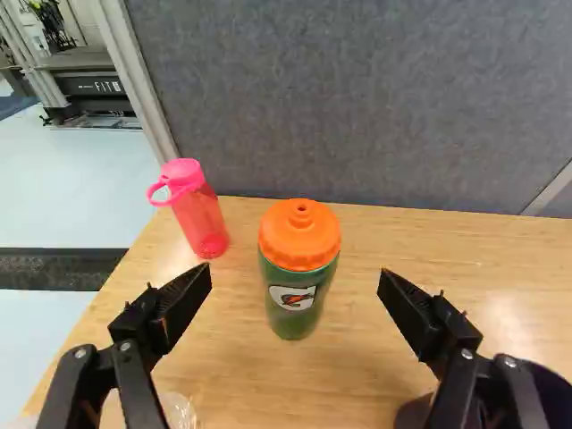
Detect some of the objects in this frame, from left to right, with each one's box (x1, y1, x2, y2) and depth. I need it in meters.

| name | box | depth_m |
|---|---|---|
| pink water bottle | [147, 158, 229, 258] | 0.299 |
| green bottle orange lid | [258, 198, 341, 272] | 0.161 |

